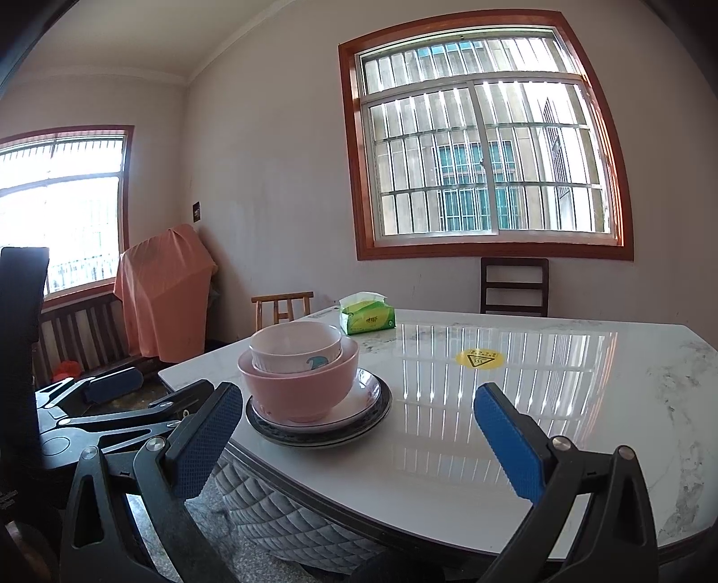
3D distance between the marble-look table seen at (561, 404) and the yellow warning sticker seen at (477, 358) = 21 cm
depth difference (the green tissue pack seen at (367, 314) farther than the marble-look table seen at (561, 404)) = 42 cm
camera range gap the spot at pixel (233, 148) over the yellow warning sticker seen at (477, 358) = 147 cm
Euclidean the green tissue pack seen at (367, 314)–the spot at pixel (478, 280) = 81 cm
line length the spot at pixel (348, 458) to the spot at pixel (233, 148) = 253 cm
